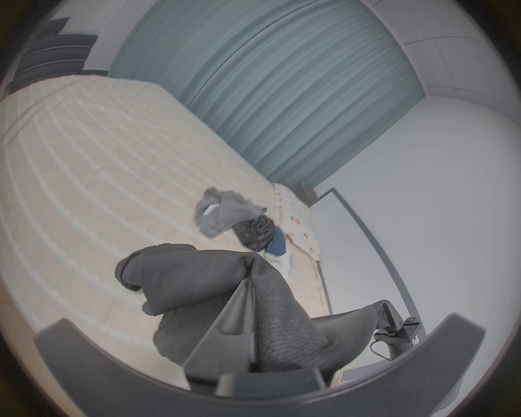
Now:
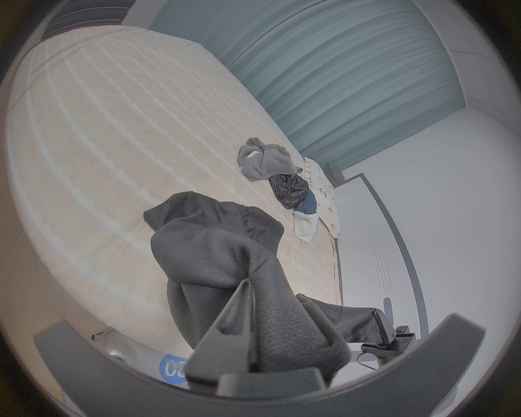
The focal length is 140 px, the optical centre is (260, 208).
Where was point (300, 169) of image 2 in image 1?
[264, 208]
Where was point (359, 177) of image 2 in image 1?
[331, 192]
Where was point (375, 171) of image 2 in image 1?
[346, 183]
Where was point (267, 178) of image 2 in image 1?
[230, 228]
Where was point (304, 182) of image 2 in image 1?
[269, 222]
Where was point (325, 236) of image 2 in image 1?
[305, 263]
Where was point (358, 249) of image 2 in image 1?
[340, 268]
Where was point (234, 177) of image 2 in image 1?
[192, 240]
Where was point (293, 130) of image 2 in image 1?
[259, 158]
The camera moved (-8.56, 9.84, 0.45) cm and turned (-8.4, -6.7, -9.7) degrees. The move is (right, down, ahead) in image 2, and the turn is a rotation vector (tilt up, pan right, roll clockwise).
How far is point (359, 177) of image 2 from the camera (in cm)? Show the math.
Same point in image 1: (331, 192)
Lens distortion: too large to triangulate
Depth ≈ 121.5 cm
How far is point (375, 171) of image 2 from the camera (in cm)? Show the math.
Same point in image 1: (346, 183)
Lens distortion: too large to triangulate
Depth ≈ 114.5 cm
